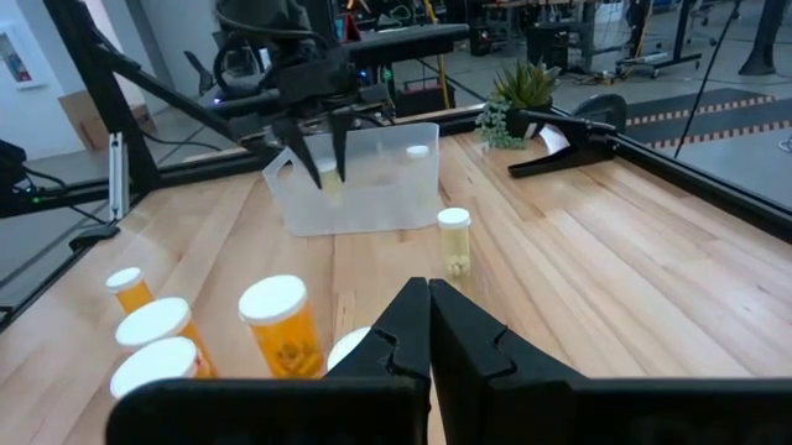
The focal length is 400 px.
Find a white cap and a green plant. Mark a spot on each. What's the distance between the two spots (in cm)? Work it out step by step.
White cap: at (274, 298), depth ≈ 26.5 cm
Green plant: at (526, 85), depth ≈ 60.2 cm
Difference in the image plane ≈ 38.1 cm
Depth difference = 60.2 − 26.5 = 33.7 cm
Straight-line distance = √(difference in the image plane² + depth difference²) = √(38.1² + 33.7²) = 50.9 cm
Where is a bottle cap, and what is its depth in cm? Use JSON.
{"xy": [157, 320], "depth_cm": 26.3}
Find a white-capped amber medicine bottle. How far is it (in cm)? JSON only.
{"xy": [454, 216], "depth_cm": 33.8}
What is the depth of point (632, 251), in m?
0.36
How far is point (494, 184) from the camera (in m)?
0.52
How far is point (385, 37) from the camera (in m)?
1.12
